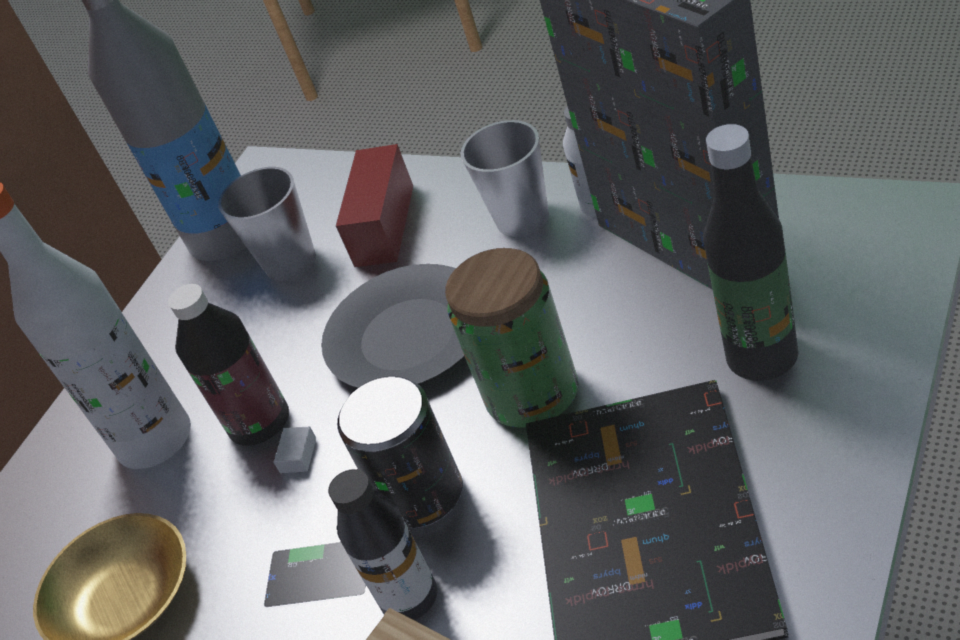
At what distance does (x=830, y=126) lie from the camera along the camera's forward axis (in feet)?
7.45

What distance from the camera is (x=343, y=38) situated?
2.94m

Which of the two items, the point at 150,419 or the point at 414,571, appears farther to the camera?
the point at 150,419

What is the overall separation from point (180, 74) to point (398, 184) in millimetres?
241

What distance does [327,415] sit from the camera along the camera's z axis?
114.4cm

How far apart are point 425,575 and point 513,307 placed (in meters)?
0.21

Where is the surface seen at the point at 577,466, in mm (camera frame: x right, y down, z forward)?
(78, 117, 1010)

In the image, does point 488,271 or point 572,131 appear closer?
point 488,271

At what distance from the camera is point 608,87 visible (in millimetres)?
1054

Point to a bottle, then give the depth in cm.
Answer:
[227, 368], 107.7 cm

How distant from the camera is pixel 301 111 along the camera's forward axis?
277.0 centimetres

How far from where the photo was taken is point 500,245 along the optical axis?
4.090 ft

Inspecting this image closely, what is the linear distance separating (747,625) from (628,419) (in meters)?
0.21

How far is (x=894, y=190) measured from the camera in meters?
1.16

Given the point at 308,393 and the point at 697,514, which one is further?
the point at 308,393

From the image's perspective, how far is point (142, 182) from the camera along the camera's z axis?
273.8cm

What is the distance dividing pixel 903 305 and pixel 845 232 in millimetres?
105

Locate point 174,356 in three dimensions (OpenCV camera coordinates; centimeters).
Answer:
(-30.5, 3.6, 125.9)
